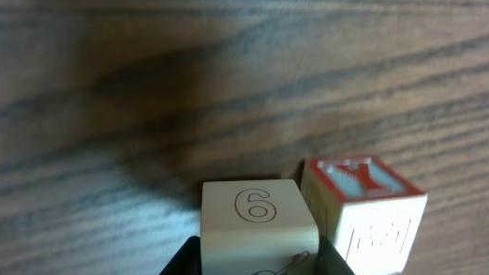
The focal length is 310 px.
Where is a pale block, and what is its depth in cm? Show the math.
Position in the image: (260, 238)
Endpoints: (201, 248), (318, 245)
Apparent size = sqrt((318 - 201)^2 + (248 - 245)^2) = 117 px
Actual size: about 3.1 cm
Depth = focal length * actual size / apparent size = 310 * 3.1 / 117 = 8.2 cm
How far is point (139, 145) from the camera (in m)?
0.094
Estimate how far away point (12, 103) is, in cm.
8.2
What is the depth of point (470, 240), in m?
0.156
